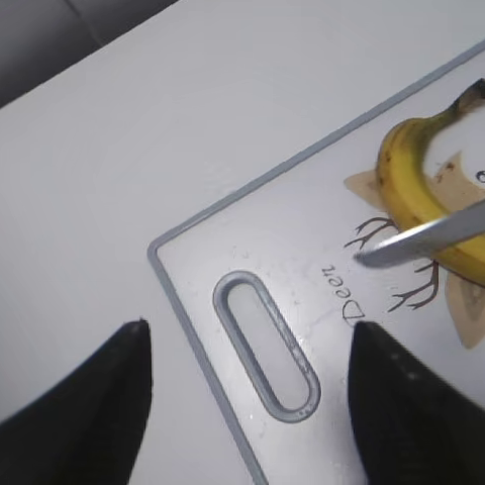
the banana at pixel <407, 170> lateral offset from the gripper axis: 4 inches right
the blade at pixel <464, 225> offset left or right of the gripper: 6 inches right
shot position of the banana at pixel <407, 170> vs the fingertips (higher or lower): higher
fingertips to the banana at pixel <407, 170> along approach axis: 9 inches
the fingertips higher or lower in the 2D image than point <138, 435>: higher
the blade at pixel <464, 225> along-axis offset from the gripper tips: 8 inches
